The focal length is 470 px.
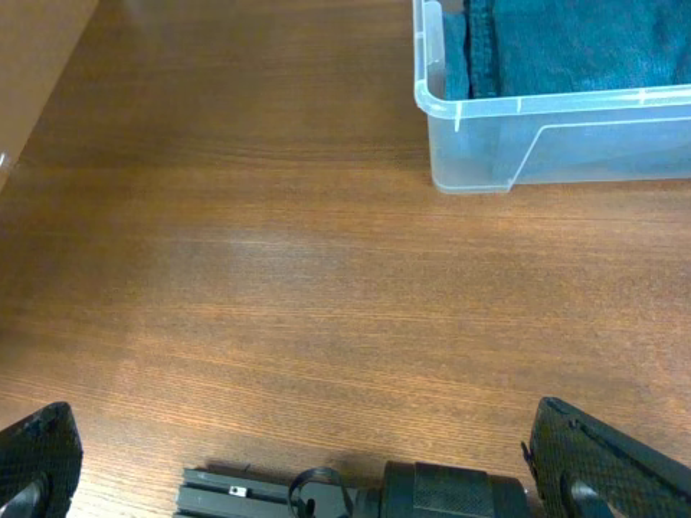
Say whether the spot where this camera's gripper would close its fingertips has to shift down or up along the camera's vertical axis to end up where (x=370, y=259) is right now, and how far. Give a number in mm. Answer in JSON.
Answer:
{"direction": "up", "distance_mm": 33}

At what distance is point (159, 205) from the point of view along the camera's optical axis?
52.4cm

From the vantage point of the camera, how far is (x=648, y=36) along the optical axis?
39.6 cm

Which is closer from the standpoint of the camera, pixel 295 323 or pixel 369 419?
pixel 369 419

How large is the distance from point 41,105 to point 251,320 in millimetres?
474

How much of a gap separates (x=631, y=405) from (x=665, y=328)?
72 millimetres

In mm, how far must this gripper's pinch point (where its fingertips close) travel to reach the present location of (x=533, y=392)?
340

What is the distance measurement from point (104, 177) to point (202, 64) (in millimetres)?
207

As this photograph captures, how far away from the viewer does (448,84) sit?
437 mm

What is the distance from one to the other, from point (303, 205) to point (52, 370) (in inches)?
12.08

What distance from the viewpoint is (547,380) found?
1.275 ft

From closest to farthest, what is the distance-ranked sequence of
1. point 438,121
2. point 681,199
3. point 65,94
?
point 438,121
point 681,199
point 65,94

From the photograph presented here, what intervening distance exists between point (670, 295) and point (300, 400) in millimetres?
323

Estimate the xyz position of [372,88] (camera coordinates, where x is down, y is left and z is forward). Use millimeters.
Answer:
(-202, -30, 558)

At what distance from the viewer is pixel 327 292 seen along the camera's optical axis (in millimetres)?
448

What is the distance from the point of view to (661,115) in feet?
1.162

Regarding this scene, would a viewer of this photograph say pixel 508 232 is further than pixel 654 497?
Yes

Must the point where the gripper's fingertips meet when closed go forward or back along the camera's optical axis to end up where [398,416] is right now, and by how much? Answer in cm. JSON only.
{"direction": "forward", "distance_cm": 29.6}

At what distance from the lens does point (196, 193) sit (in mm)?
525

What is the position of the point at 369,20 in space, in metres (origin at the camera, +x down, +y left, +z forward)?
(-0.311, -0.030, 0.613)

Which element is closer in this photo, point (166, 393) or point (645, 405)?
point (645, 405)

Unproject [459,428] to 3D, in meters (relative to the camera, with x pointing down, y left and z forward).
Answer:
(0.136, -0.091, 0.381)

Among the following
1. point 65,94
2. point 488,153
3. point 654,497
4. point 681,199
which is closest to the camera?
point 654,497

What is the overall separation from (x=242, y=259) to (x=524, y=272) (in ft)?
0.888

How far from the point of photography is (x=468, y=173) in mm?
444

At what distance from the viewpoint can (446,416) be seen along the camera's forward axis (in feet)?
1.266

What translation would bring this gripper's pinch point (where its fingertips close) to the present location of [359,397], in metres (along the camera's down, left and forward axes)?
(0.085, -0.019, 0.306)
